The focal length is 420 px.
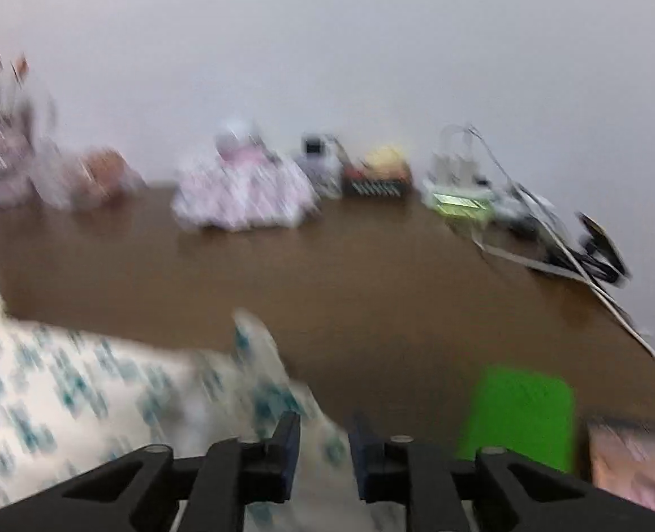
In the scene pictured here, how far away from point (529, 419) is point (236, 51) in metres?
0.775

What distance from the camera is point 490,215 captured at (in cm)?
53.4

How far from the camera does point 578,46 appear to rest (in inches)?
22.57

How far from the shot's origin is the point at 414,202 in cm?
57.1

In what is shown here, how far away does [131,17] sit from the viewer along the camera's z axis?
0.717 meters

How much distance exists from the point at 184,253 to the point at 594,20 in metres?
0.761

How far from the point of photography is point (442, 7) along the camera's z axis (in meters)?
0.612

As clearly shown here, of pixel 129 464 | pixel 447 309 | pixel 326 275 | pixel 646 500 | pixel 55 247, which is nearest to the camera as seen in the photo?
pixel 129 464

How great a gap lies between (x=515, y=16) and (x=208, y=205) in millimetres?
595

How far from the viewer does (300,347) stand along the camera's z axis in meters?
0.278

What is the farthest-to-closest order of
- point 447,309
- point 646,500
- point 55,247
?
1. point 55,247
2. point 447,309
3. point 646,500

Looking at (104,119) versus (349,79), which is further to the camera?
(104,119)

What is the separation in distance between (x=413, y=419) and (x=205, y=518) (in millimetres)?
181

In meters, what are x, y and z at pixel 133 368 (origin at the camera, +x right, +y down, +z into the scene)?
(-0.121, 0.061, 0.236)

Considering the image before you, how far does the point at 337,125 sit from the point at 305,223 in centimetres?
32.9

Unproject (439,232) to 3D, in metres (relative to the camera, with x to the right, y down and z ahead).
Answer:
(0.128, -0.041, 0.473)

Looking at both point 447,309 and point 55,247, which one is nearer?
point 447,309

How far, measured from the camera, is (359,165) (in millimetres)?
758

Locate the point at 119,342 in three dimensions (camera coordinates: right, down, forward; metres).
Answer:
(-0.151, 0.052, 0.276)

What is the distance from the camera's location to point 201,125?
795mm

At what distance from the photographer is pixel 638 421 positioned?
0.186m

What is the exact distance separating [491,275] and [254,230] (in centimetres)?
25.8

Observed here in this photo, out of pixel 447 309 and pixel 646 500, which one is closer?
pixel 646 500
